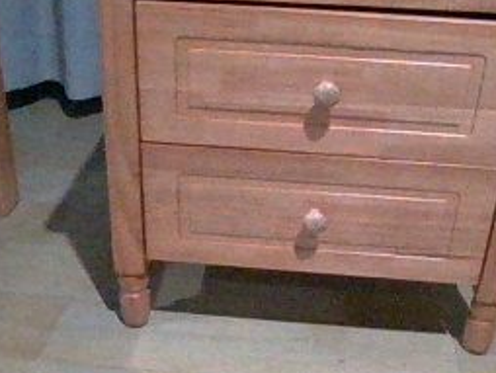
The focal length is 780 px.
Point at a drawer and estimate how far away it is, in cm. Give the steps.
Position in the image: (416, 88)
Endpoints: (326, 153), (336, 12)
Size in the image = √((336 − 326)² + (153 − 12)²) = 141 px
Real size ≈ 13.7 cm
Depth = focal length × real size / size in the image = 780 × 13.7 / 141 = 75.8 cm
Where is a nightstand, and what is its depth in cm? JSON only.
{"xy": [338, 51], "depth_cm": 73.9}
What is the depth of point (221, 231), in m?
0.85
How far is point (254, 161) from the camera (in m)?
0.80
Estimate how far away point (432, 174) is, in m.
0.79
